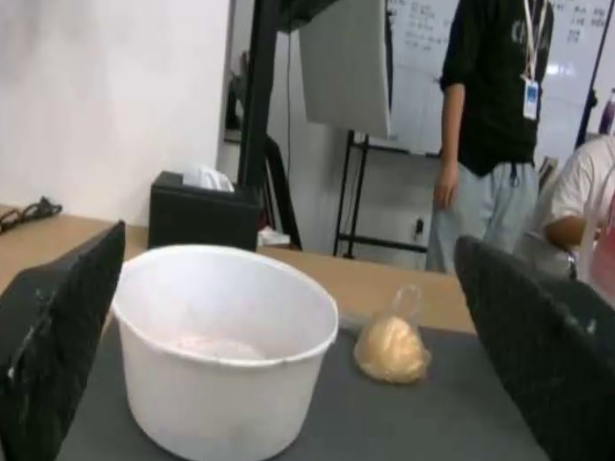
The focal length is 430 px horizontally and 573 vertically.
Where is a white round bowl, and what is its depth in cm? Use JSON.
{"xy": [227, 329], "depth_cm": 53.6}
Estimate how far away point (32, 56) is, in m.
0.823
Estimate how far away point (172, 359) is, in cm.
34.0
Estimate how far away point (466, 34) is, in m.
1.724
